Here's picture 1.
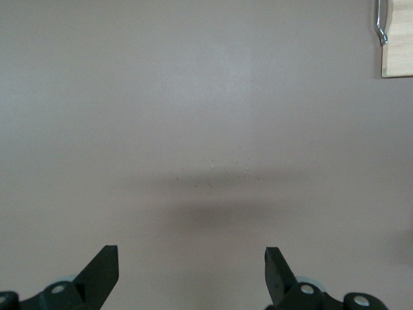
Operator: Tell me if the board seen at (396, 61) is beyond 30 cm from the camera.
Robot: yes
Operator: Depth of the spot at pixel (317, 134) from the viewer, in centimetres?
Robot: 50.5
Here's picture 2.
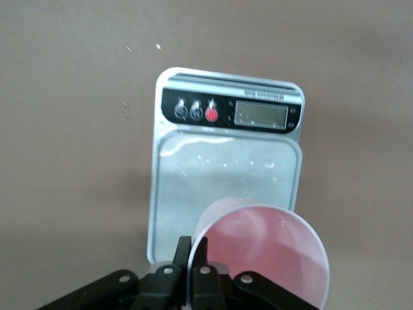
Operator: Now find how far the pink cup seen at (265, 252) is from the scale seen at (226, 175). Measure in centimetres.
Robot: 7.8
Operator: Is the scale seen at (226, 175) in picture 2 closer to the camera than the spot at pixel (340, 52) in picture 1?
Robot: yes
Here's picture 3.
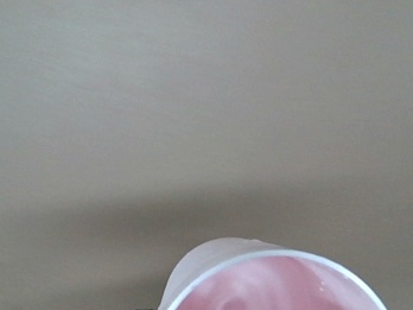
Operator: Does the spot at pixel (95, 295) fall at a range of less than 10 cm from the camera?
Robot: no
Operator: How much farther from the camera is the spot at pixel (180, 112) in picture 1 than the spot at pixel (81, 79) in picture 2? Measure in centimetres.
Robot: 27.4
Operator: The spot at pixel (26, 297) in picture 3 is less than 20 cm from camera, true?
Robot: no
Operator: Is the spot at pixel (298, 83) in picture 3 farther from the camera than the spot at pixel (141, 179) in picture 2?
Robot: yes
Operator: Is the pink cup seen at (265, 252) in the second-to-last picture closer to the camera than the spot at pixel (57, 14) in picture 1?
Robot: yes
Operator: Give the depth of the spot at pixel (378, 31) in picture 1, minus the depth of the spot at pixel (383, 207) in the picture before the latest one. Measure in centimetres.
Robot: 15.1
